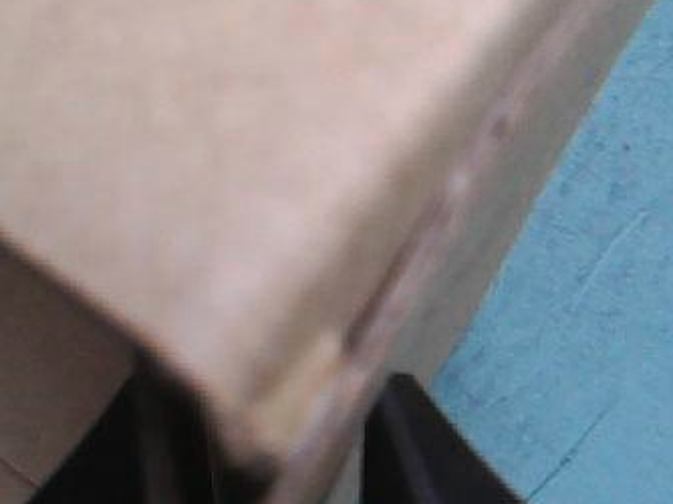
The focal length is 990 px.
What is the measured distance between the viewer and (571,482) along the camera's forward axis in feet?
0.799

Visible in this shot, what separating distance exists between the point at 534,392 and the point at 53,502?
177mm

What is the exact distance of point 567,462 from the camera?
245mm

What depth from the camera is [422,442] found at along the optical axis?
0.102 metres

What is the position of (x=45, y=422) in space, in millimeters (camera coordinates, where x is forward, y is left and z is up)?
(226, 66, -39)

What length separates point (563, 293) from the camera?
25.7cm

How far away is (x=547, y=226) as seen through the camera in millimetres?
262

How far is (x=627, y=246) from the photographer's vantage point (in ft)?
0.857

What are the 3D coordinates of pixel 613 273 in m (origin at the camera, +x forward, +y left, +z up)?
(0.259, -0.069, -0.005)

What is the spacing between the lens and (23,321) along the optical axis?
0.230 metres

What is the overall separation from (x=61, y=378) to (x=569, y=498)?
0.121 m

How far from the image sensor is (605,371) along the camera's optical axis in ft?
0.826

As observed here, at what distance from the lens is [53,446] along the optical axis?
0.225 m

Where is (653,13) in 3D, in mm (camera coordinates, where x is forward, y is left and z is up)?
(282, -88, 66)

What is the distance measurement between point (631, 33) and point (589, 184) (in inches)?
1.77
